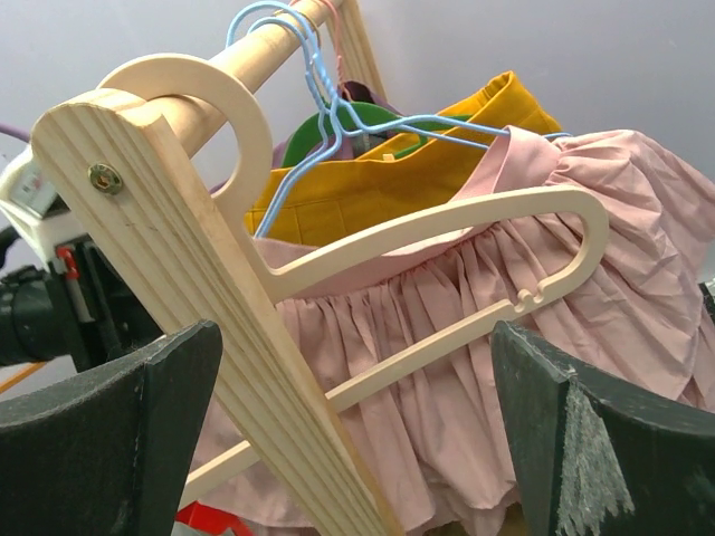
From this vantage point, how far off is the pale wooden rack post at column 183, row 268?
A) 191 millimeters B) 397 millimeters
A
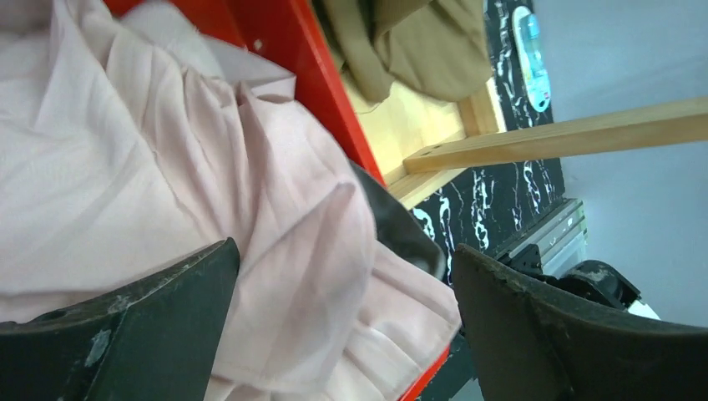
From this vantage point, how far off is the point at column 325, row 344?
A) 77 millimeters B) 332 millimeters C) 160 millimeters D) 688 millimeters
C
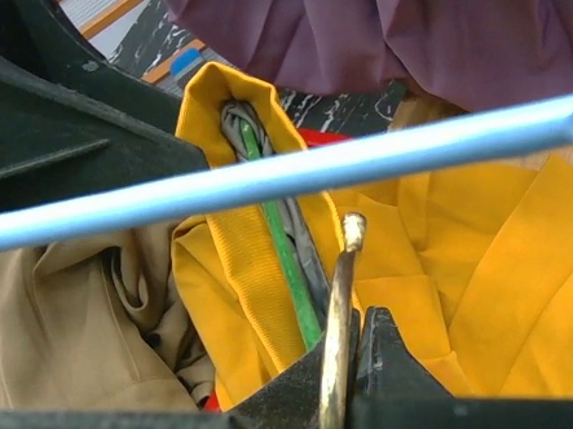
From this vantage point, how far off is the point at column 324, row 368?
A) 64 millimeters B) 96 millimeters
B
